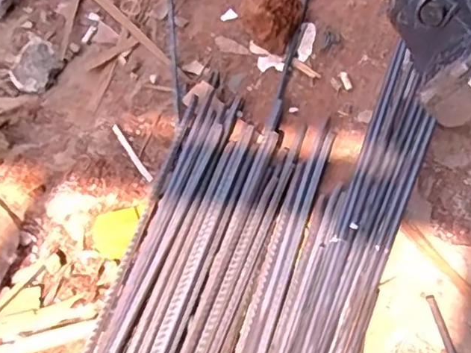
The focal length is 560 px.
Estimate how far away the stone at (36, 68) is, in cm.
71.7
